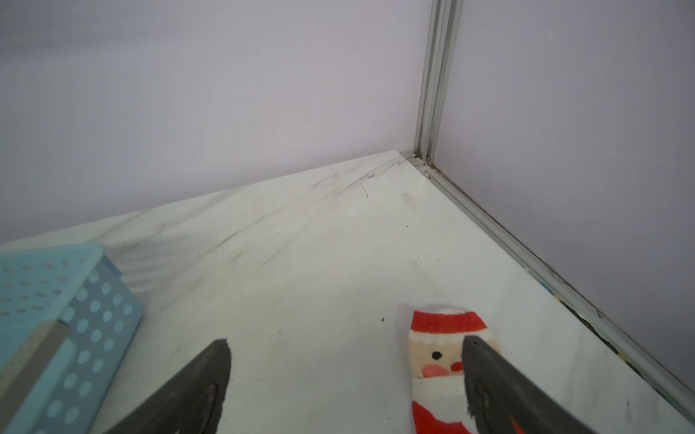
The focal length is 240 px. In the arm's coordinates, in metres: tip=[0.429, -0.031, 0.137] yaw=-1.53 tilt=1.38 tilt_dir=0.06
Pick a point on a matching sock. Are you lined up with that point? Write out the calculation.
Matching sock: pixel (440, 330)
Where the gripper would land if it went straight down: below the picture
Gap right in the picture ≈ 0.075 m
Gap up in the picture ≈ 0.062 m
Picture right, in the arm's axes = (cos(yaw), sin(yaw)) = (cos(-1.53), sin(-1.53)) = (0.041, -0.999)
Picture up, in the arm's axes = (-sin(yaw), cos(yaw)) = (0.999, 0.041)
Move = gap right × picture right + gap up × picture up = 0.075 × (0.041, -0.999) + 0.062 × (0.999, 0.041) = (0.065, -0.072) m
New position = tip + move = (0.429, -0.031) + (0.065, -0.072) = (0.494, -0.103) m
Distance to move = √(0.065² + (-0.072)²) = 0.097 m
Lined up (within 0.02 m)? 0.097 ≥ 0.02, so no
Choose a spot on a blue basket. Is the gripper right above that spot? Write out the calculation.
Blue basket: pixel (66, 297)
Where the gripper would land if it went straight down: below the picture
Gap right in the picture ≈ -0.191 m
Gap up in the picture ≈ 0.051 m
Picture right, in the arm's axes = (cos(yaw), sin(yaw)) = (cos(-1.53), sin(-1.53)) = (0.041, -0.999)
Picture up, in the arm's axes = (-sin(yaw), cos(yaw)) = (0.999, 0.041)
Move = gap right × picture right + gap up × picture up = -0.191 × (0.041, -0.999) + 0.051 × (0.999, 0.041) = (0.043, 0.193) m
New position = tip + move = (0.429, -0.031) + (0.043, 0.193) = (0.472, 0.162) m
Distance to move = √(0.043² + 0.193²) = 0.198 m
Lined up (within 0.02 m)? 0.198 ≥ 0.02, so no
